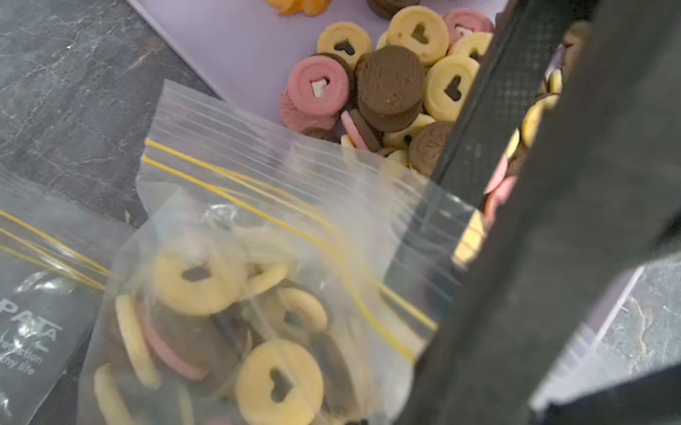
lens-to-surface at <471, 29> distance (centimeters) = 24.8
the surface at <50, 300> or the tray near <216, 18> in front = surface at <50, 300>
the surface at <88, 159> distance from viewpoint (centimeters) = 23.2
the surface at <10, 325> camera range (centimeters) = 20.8
